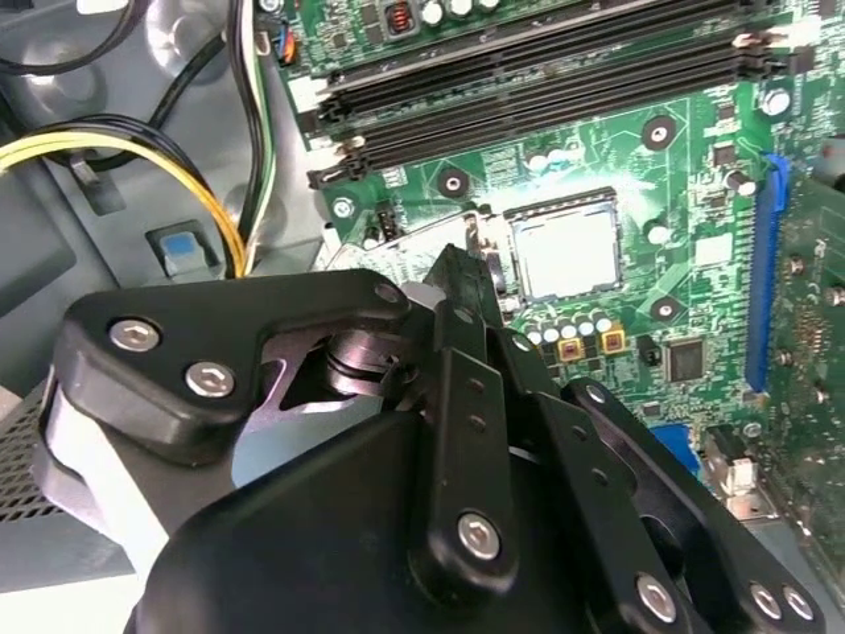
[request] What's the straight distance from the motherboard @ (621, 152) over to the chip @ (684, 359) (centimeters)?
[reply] 10.2 cm.
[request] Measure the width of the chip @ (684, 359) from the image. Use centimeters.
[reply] 1.6 cm.
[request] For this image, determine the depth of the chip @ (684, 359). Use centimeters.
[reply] 23.4 cm.
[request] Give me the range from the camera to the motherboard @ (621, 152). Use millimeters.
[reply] 190 mm.
